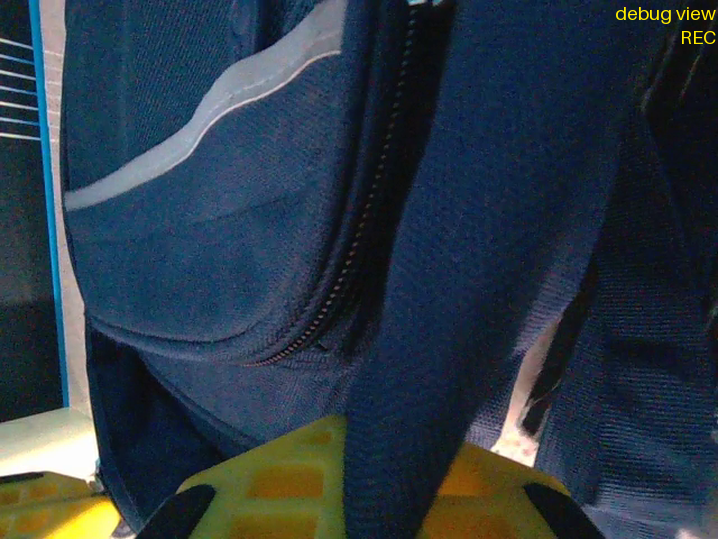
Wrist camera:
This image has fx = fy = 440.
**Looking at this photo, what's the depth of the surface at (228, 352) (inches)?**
4.5 in

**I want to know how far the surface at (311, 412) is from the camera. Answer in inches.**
5.2 in

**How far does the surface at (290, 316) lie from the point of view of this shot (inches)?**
3.9 in

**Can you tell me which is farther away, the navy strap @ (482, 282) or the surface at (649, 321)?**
the surface at (649, 321)

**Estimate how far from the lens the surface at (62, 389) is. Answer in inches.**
23.0 in

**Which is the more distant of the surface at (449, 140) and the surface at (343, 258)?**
the surface at (343, 258)

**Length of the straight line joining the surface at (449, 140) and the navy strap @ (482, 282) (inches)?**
0.7 in

